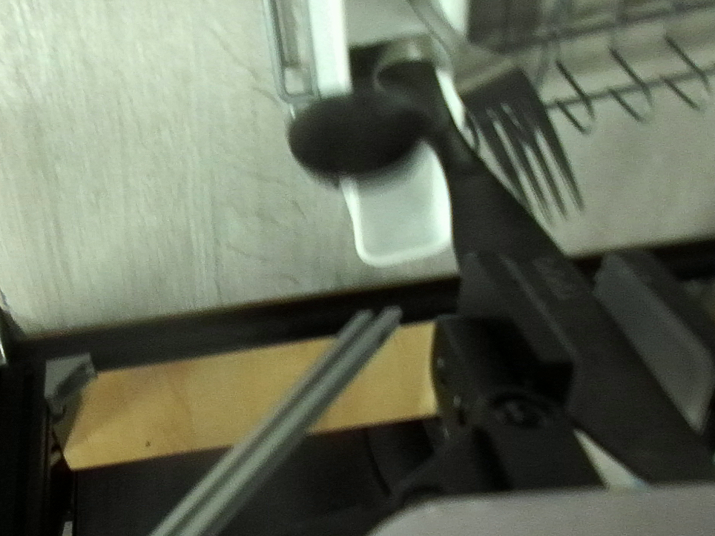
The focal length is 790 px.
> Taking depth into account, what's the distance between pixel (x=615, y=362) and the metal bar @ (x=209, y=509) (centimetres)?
31.1 centimetres
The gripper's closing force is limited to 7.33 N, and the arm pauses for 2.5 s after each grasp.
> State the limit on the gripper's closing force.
7.33 N
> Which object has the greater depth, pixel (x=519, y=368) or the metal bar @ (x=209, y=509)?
the metal bar @ (x=209, y=509)
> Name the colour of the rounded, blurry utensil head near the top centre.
It is black or very dark.
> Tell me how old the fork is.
The photo can't show how old the fork is.
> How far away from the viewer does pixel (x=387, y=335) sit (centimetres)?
51.0 centimetres
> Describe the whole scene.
A blurry view from a gripper's camera shows kitchen utensils, including a metal fork and a dark, rounded utensil, over a pale wood-grain surface. A wire rack with hooks is at the upper right, and black gripper parts fill much of the lower right. Two thin grey rods extend up from the bottom, in front of a strip of yellowish wood.
